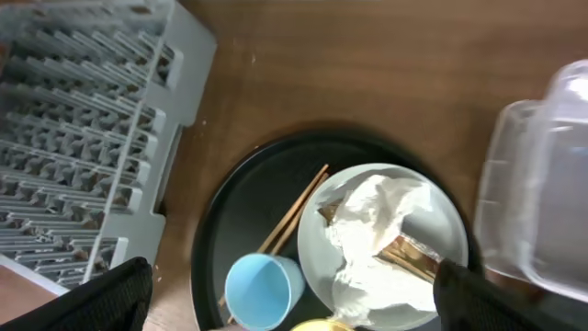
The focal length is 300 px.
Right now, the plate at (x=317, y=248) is 30 centimeters from the gripper tips.
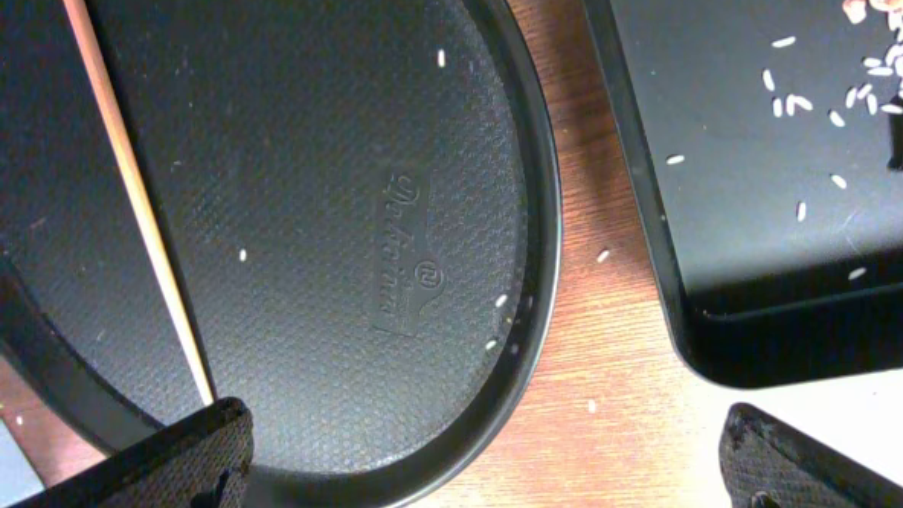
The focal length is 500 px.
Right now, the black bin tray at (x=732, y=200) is 15 centimeters from the gripper tips.
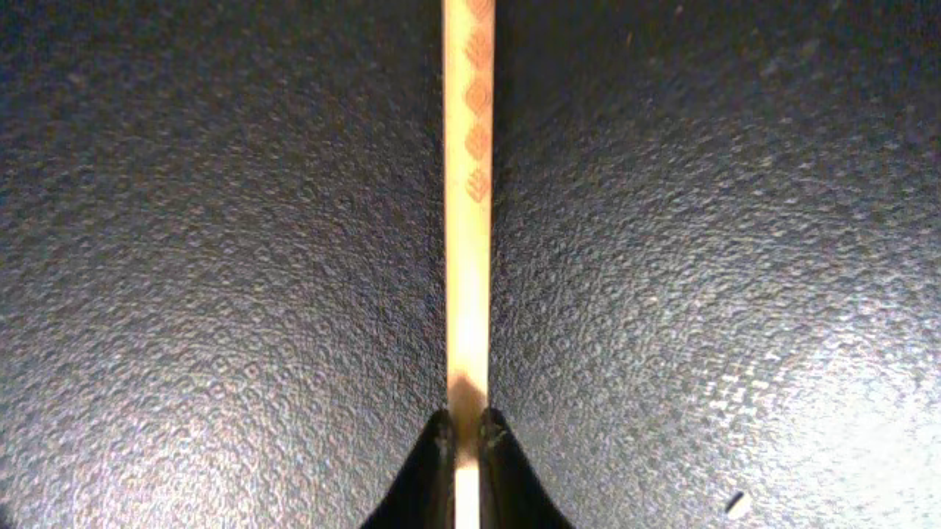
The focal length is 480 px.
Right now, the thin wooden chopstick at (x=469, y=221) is 4 centimeters from the gripper tips.
